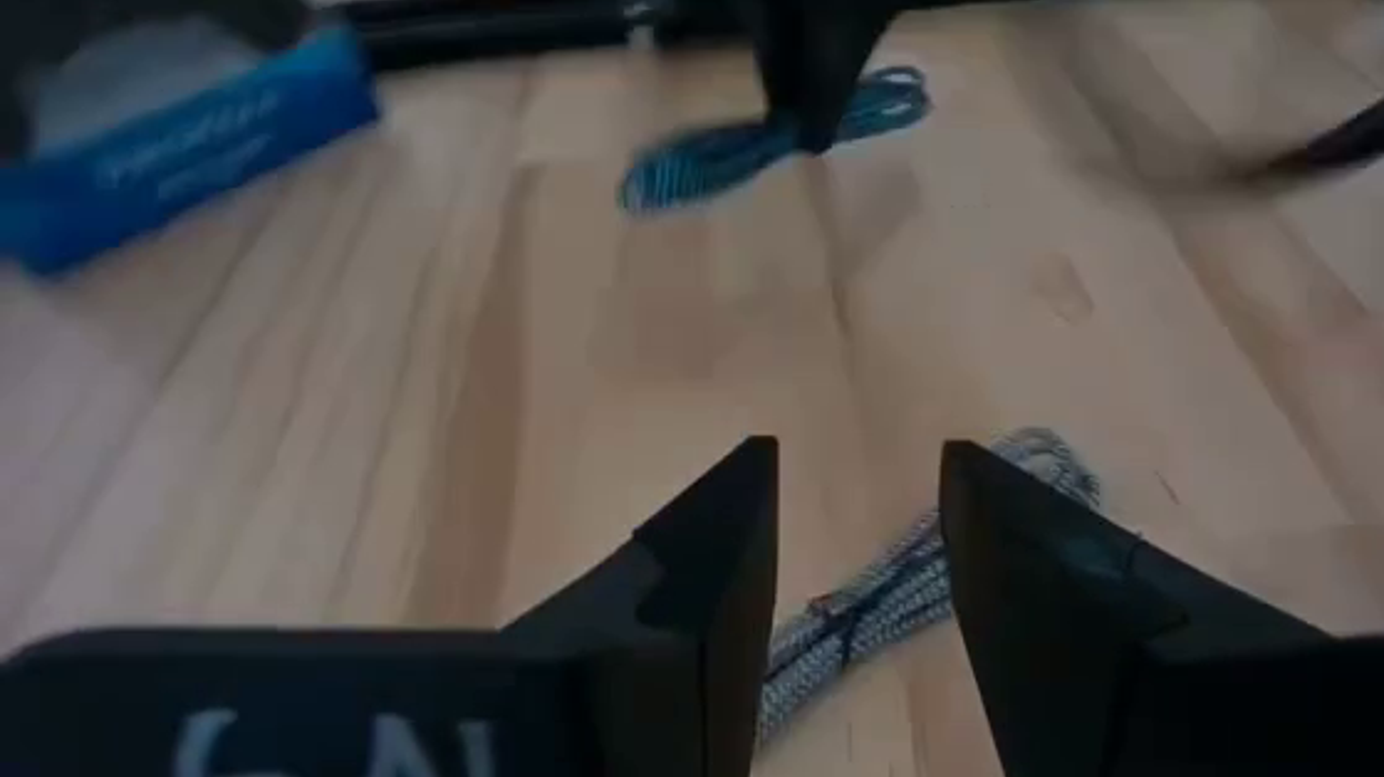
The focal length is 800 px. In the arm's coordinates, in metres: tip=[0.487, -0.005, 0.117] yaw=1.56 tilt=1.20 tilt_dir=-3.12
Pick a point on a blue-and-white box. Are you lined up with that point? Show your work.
Blue-and-white box: at (184, 147)
Going straight down, the gripper lands: below the image
Error right in the image ≈ -0.299 m
Error up in the image ≈ 0.263 m
Image right, in the arm's axes = (cos(yaw), sin(yaw)) = (cos(1.56), sin(1.56)) = (0.011, 1.000)
Image up, in the arm's axes = (-sin(yaw), cos(yaw)) = (-1.000, 0.011)
Move = error right · image right + error up · image up = -0.299 · (0.011, 1.000) + 0.263 · (-1.000, 0.011) = (-0.266, -0.296) m
New position = tip + move = (0.487, -0.005) + (-0.266, -0.296) = (0.221, -0.301) m
Distance to move = √((-0.266)² + (-0.296)²) = 0.398 m
Lined up (within 0.02 m)? 0.398 ≥ 0.02, so no
